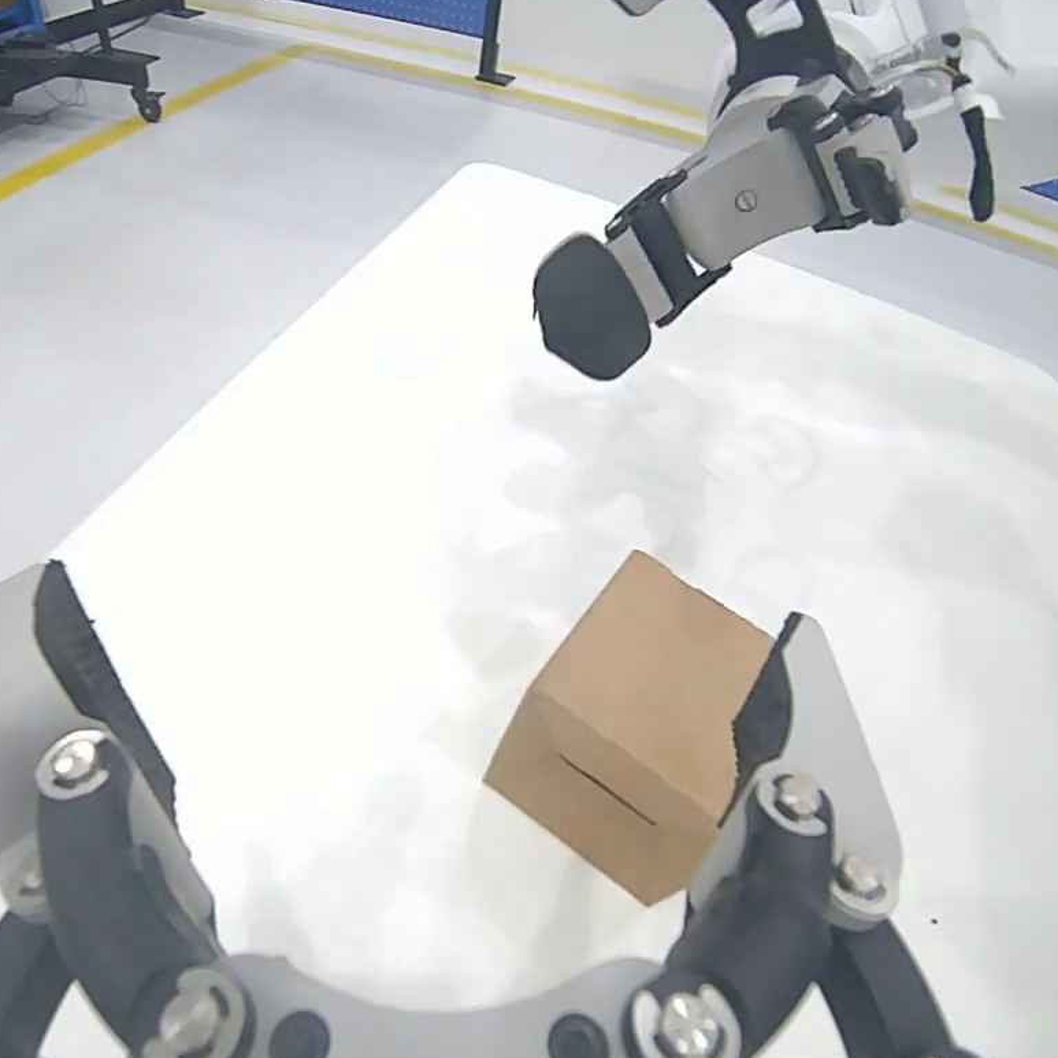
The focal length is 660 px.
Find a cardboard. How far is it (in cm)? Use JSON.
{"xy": [613, 752], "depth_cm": 20.5}
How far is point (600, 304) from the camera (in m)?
0.279
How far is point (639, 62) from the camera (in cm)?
250.7
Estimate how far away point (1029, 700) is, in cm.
34.2
